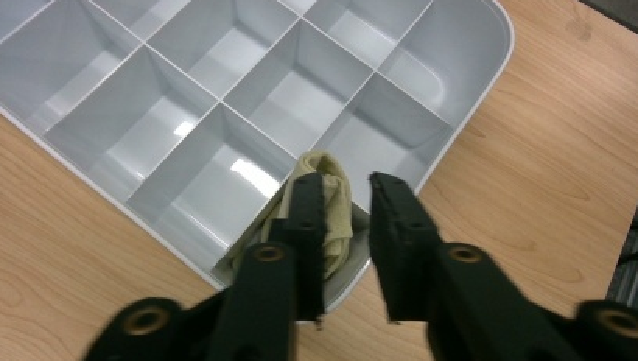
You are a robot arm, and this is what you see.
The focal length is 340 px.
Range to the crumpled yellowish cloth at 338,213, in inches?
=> Maybe 6.6 in.
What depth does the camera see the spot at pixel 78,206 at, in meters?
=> I'd estimate 0.234 m.
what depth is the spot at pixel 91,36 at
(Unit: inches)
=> I'd estimate 9.6 in.
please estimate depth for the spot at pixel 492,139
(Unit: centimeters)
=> Its depth is about 27.7 cm.
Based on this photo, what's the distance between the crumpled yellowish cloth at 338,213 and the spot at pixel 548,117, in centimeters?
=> My estimate is 23.2 cm.
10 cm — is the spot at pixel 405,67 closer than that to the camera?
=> nope
